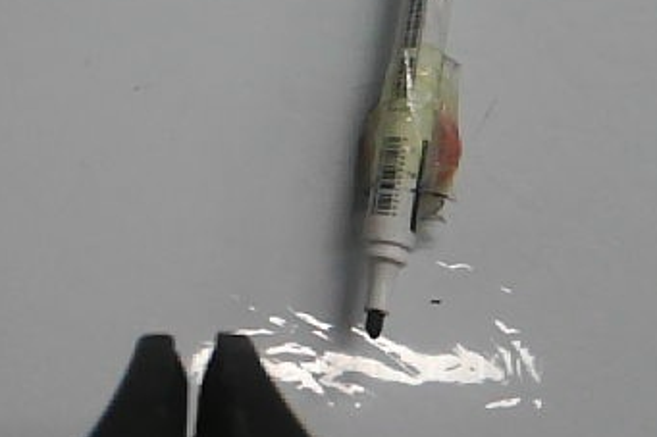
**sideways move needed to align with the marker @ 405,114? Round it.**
0.06 metres right

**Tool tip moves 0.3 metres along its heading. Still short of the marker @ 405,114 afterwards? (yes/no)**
no

